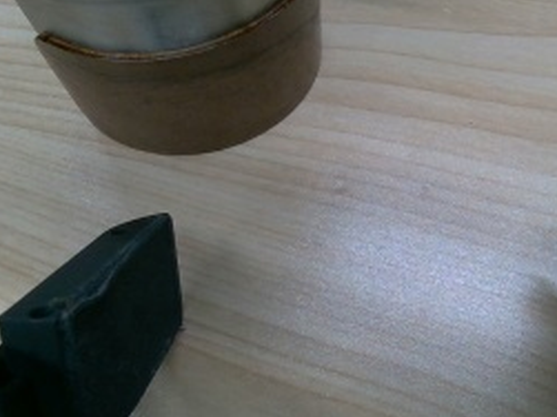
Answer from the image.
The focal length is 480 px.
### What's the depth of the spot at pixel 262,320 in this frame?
101 mm

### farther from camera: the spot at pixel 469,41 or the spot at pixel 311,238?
the spot at pixel 469,41

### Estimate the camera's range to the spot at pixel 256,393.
94 mm

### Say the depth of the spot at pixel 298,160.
119 mm

